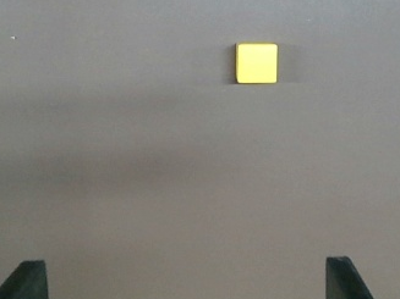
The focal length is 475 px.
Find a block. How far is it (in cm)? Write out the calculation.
Position in the image: (256, 64)
Edges: (236, 63), (276, 63)
Size in the image = 276 - 236 = 40 px
Real size ≈ 5.4 cm
Distance from the camera = focal length × real size / size in the image = 475 × 5.4 / 40 = 64.1 cm
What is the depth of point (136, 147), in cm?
68.0
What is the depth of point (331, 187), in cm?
69.0
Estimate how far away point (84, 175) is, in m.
0.687
